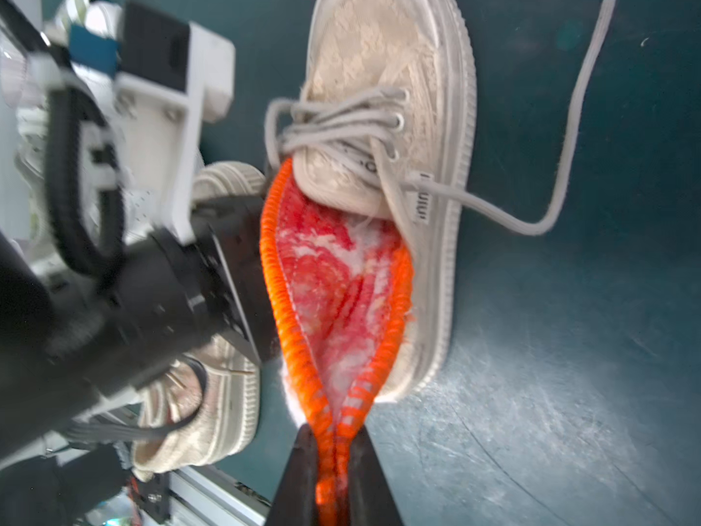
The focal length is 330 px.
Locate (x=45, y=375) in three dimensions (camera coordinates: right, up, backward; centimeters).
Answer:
(-11.2, -3.9, -11.0)

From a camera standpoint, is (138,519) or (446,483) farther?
(138,519)

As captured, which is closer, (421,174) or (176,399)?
(421,174)

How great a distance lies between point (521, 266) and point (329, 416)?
0.525 feet

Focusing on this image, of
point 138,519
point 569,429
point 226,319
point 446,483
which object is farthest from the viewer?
point 138,519

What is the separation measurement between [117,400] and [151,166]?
99 millimetres

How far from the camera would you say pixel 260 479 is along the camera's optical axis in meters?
0.302

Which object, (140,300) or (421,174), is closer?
(140,300)

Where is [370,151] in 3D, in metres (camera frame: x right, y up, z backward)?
(0.008, 0.048, -0.151)

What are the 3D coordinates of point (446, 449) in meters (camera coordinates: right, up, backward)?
(0.061, -0.114, -0.223)

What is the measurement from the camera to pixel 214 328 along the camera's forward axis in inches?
5.91

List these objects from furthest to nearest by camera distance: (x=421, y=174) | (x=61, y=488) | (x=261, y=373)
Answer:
(x=61, y=488) > (x=261, y=373) > (x=421, y=174)

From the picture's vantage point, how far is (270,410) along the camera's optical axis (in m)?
0.294

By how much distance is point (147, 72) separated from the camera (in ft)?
0.406

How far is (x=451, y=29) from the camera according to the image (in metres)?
0.170

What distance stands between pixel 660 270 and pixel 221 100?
22.2 centimetres

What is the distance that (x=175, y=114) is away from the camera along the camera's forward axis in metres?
0.136

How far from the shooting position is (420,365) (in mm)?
194

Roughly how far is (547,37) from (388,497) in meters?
0.222

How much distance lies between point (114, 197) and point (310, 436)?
11.8 cm

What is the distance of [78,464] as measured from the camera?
35.8cm

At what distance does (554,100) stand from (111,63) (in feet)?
0.702

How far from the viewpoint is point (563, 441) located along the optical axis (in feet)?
0.638
